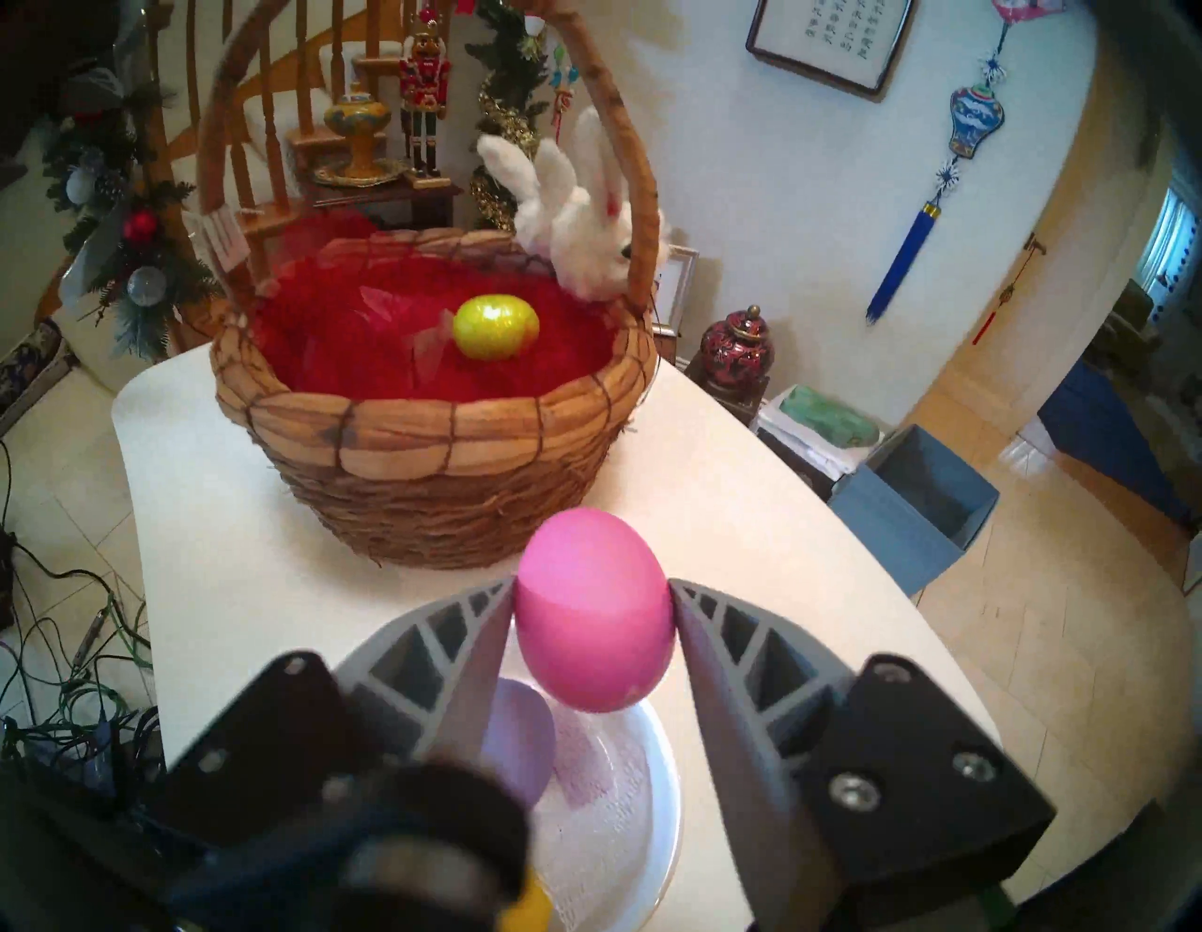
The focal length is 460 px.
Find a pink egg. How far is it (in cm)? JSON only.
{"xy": [594, 600], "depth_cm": 10.1}
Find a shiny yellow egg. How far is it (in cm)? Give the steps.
Position in the image: (494, 325)
Endpoints: (452, 327), (539, 327)
Size in the image = 539 − 452 = 87 px
Actual size ≈ 4.4 cm
Depth = focal length × actual size ÷ size in the image = 460 × 4.4 ÷ 87 = 23.3 cm
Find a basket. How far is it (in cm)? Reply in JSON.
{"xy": [419, 483], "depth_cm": 18.7}
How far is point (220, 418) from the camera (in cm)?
32.1
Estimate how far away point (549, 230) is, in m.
0.27
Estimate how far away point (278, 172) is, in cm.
104.8
